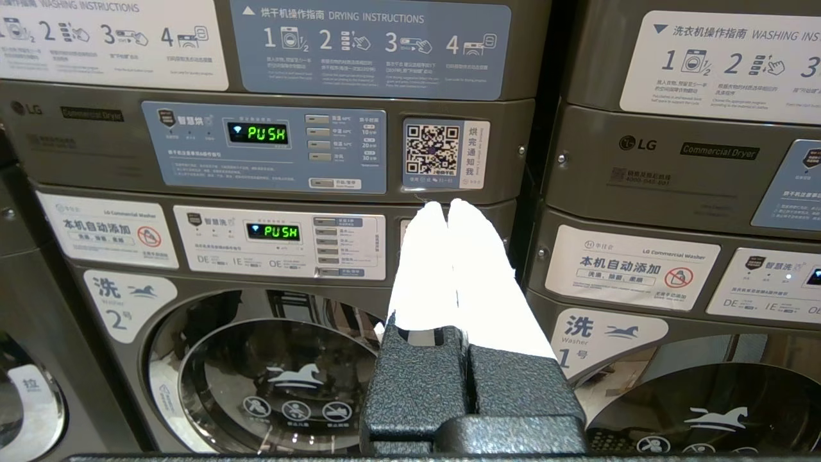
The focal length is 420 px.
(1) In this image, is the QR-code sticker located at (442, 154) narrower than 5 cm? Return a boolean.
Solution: False
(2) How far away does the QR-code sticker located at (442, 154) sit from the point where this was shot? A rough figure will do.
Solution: 50 cm.
